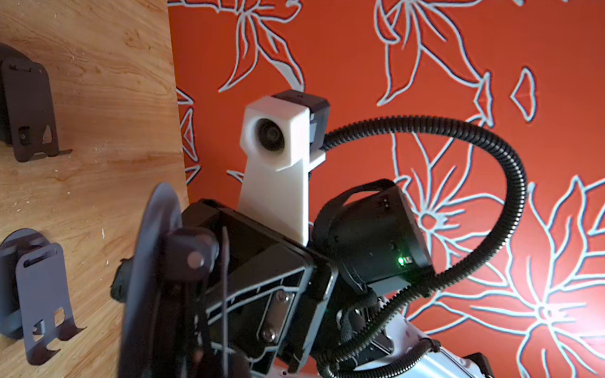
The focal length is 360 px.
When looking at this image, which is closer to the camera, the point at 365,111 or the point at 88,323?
the point at 88,323

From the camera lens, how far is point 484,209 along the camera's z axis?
75.6 cm

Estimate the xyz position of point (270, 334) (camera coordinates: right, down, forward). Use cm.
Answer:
(-2.0, 7.5, 20.8)

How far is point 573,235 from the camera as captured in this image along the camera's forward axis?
755 millimetres

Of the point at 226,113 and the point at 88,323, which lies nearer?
the point at 88,323

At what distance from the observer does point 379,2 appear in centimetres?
72.3

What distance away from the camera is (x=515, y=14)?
0.718m

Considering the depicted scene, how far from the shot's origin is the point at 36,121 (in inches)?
11.13

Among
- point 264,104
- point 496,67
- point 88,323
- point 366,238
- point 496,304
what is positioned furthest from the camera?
point 496,304

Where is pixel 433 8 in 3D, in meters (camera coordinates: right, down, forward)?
(0.231, -0.312, 0.721)

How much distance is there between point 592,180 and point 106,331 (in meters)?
0.803

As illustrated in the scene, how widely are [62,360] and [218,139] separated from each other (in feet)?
1.699

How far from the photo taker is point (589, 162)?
0.738 metres

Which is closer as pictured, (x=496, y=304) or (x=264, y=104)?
(x=264, y=104)

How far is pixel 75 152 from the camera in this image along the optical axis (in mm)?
357

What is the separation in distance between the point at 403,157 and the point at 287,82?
0.262 metres

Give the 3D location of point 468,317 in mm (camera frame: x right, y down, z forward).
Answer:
(296, 222, 785)

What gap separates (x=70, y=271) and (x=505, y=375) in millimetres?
790

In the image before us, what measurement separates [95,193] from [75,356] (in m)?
0.164

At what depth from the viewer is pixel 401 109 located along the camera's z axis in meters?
0.742

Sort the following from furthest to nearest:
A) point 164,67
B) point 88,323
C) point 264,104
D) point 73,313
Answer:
point 164,67 → point 88,323 → point 73,313 → point 264,104

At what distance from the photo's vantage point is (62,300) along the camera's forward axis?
303 millimetres

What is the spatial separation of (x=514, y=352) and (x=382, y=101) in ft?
1.622
